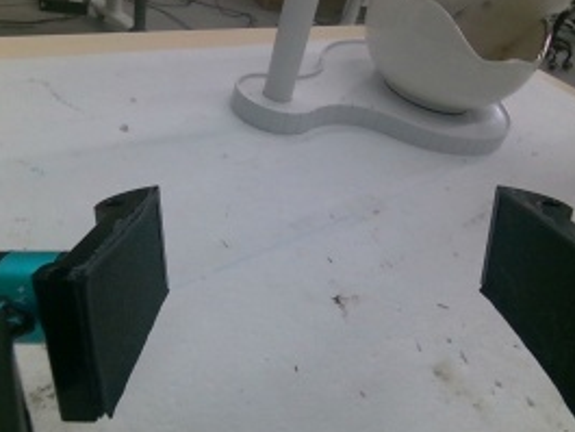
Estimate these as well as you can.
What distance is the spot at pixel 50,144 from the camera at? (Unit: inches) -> 9.5 inches.
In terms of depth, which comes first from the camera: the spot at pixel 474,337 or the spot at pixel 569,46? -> The spot at pixel 474,337.
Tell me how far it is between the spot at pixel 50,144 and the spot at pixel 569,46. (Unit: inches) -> 158.2 inches.
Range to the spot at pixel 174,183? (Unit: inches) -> 9.5 inches.
